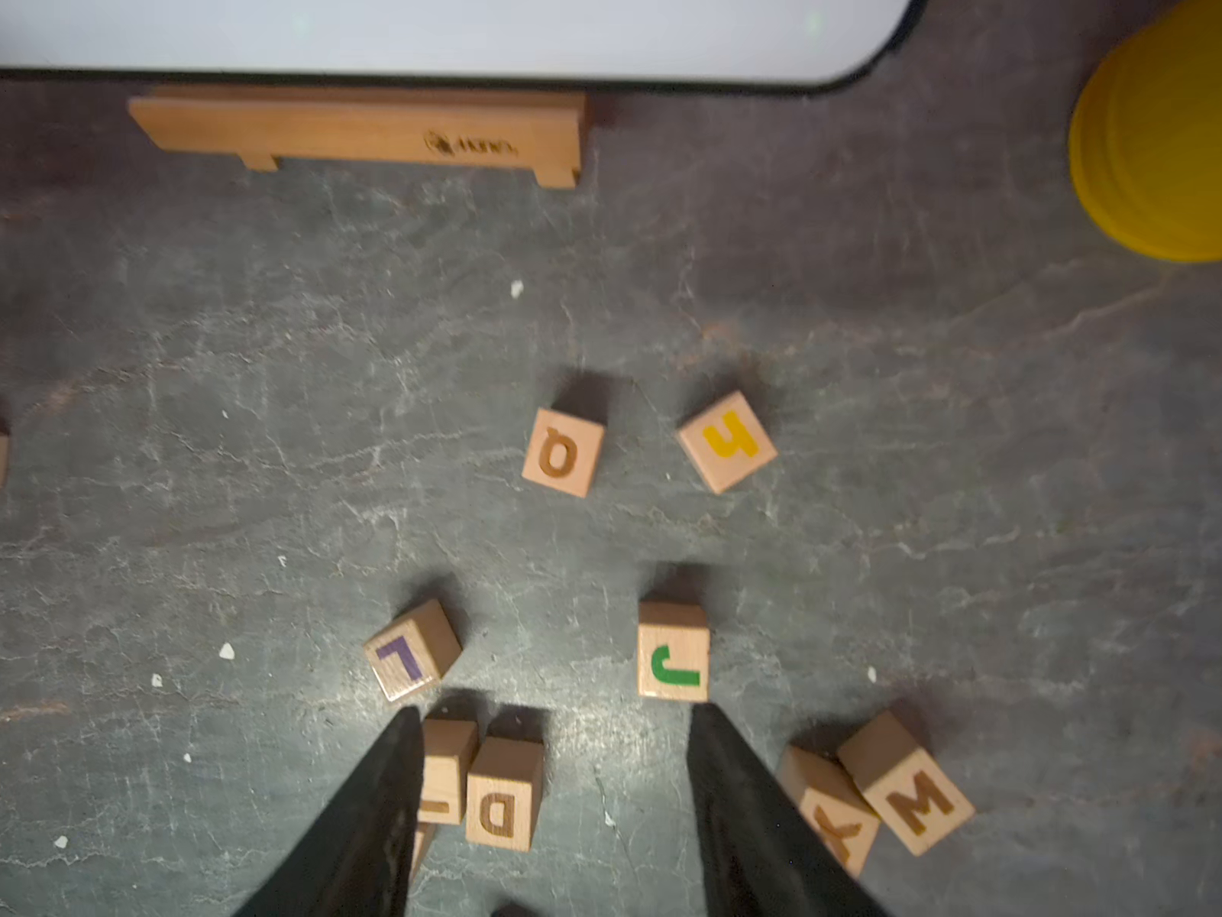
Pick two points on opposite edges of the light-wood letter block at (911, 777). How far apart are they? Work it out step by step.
Physical span ~ 3.0 cm
Edges: (874, 808), (933, 759)
Span in the image = sqrt((933 - 874)**2 + (808 - 759)**2) = 77 px
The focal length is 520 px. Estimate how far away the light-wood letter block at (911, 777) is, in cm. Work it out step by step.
Distance = focal length * physical span / span in the image = 520 * 3.0 / 77 = 20.3 cm
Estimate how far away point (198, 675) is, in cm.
28.6
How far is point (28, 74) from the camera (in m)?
0.231
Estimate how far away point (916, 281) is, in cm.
22.5
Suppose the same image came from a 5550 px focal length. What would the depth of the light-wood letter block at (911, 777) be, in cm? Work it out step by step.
Distance = focal length * physical span / span in the image = 5550 * 3.0 / 77 = 216.2 cm
